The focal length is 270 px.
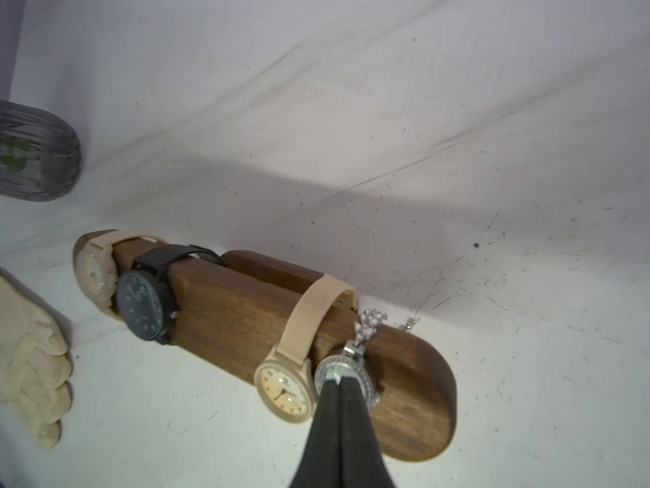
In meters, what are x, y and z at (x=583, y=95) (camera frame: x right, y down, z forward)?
(0.156, -0.083, 0.155)

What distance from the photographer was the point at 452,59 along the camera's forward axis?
0.185m

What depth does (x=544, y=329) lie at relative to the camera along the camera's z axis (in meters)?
0.161

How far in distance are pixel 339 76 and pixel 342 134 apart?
0.148 ft

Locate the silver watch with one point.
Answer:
[335, 369]

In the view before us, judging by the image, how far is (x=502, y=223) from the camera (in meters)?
0.171

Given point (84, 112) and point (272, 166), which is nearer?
point (272, 166)

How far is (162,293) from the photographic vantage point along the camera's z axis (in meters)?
0.157

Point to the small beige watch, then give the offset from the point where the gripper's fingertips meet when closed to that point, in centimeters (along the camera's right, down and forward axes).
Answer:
(286, 393), offset (-2.3, 1.5, 3.1)

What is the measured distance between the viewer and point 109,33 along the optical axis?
0.337 m

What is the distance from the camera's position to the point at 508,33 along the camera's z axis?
172 mm

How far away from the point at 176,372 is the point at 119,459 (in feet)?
0.397

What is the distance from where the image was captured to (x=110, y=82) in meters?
0.332

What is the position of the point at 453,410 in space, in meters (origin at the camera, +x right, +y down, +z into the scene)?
(0.051, 0.061, 0.106)

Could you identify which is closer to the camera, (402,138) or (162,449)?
(402,138)

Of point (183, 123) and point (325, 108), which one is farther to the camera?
point (183, 123)

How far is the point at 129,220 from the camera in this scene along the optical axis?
0.311m

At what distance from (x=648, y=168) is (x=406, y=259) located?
0.141 meters

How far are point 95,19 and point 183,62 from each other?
17.6 centimetres
